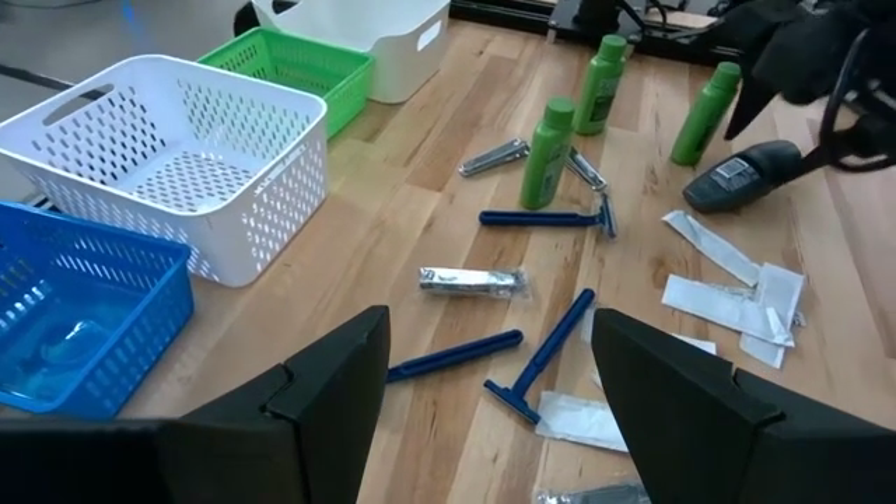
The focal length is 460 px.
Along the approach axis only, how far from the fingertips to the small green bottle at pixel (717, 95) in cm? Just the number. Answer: 33.7
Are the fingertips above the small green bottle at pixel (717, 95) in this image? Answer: no
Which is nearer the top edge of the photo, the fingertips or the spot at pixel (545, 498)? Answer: the fingertips
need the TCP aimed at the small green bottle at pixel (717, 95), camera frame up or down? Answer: up
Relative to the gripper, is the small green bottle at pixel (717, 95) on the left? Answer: no
